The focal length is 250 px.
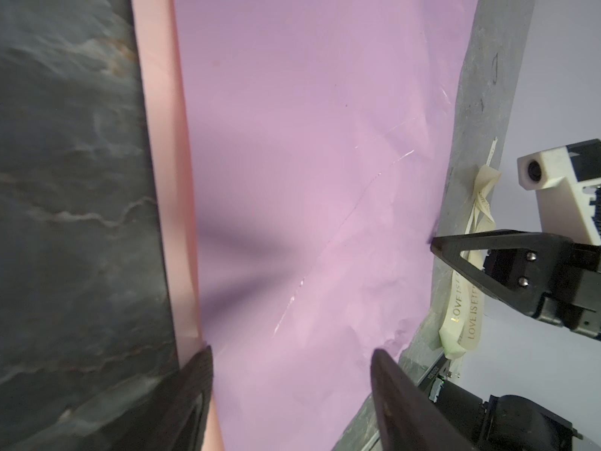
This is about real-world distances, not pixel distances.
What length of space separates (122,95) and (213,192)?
3.4 centimetres

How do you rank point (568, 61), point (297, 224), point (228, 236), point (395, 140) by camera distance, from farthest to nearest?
point (568, 61) > point (395, 140) > point (297, 224) > point (228, 236)

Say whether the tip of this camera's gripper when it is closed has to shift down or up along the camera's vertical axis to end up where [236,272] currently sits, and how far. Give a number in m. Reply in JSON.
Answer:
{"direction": "up", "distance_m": 0.033}

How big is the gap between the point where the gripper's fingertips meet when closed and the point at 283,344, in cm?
2.9

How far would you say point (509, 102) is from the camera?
0.504 m

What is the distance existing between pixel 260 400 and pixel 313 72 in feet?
0.446

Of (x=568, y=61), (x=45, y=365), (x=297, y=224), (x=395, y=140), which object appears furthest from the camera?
(x=568, y=61)

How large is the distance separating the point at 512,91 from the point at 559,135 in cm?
12.8

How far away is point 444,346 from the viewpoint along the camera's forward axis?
0.402 meters

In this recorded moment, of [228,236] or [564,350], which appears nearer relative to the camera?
[228,236]

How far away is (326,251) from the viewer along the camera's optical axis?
0.129 m

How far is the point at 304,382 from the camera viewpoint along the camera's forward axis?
13.8 cm

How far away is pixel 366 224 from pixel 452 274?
31.1 centimetres

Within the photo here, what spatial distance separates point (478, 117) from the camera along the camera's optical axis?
13.35 inches

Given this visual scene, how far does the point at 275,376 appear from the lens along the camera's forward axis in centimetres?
12.4

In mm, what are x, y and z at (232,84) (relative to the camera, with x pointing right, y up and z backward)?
(-22, 42, -78)

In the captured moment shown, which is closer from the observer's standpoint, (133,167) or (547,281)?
(133,167)

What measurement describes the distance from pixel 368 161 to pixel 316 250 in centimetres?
5.4

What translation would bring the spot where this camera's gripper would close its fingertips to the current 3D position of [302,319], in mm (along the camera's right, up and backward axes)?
(7, 5, -34)

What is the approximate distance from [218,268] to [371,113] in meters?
0.103

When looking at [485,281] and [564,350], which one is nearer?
[485,281]

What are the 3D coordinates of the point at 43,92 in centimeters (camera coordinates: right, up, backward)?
(-5.7, 2.7, -5.2)

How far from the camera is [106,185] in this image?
63mm

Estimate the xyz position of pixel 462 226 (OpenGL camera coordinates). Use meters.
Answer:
(0.237, -0.001, -0.389)

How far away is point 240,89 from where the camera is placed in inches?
3.14

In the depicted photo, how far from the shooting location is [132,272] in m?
0.072

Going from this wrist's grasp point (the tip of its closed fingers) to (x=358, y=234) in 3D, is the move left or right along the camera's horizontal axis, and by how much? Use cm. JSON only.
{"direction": "right", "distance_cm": 3.9}
